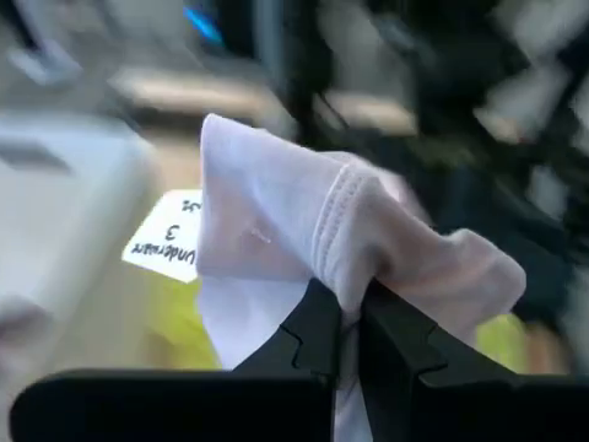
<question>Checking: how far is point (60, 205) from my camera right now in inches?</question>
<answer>17.1</answer>
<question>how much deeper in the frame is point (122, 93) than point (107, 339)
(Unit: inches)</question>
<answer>19.1</answer>
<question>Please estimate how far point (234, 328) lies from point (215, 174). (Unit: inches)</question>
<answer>1.8</answer>
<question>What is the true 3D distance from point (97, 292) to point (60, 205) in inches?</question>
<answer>6.8</answer>
